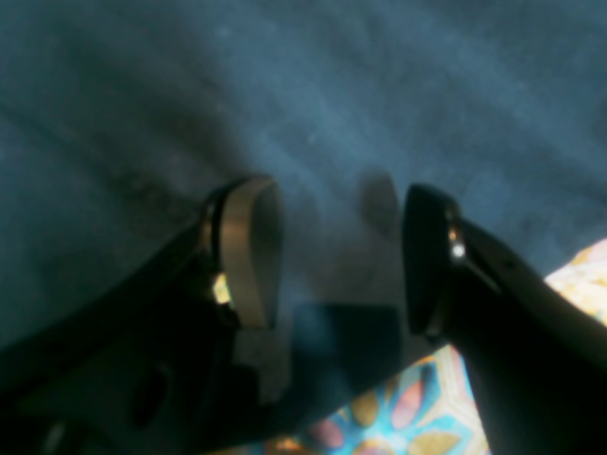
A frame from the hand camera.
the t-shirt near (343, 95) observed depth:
12.0 cm.
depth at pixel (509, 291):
6.3 cm.
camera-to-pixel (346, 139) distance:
11.8 cm.
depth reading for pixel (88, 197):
11.6 cm.
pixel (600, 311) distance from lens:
12.2 cm.
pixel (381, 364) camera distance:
11.4 cm.
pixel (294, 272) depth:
11.3 cm.
